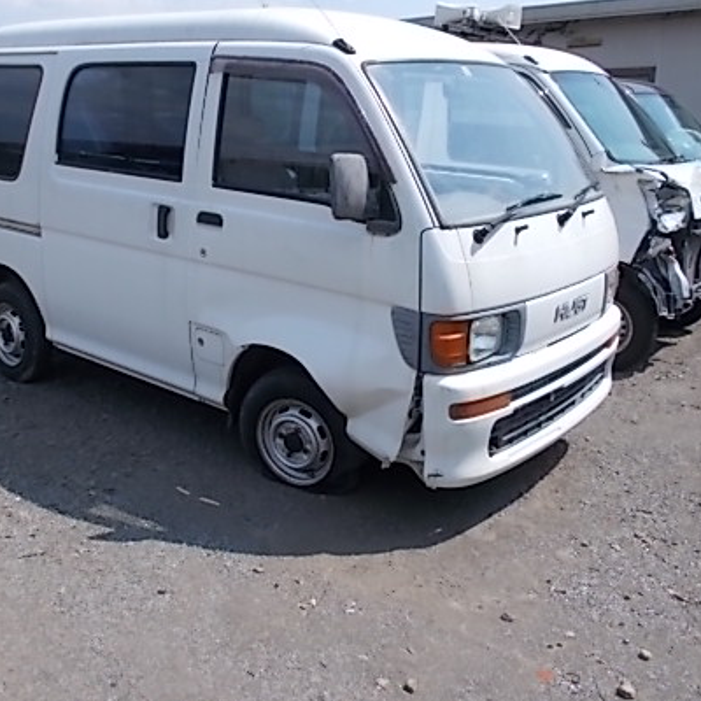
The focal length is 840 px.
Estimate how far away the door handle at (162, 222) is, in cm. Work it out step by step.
Edges: (164, 205), (162, 239)
True size ≈ 13.6 cm
Size in the image = √((164 − 162)² + (239 − 205)²) = 34 px
Depth = focal length × true size ÷ size in the image = 840 × 13.6 ÷ 34 = 336.0 cm
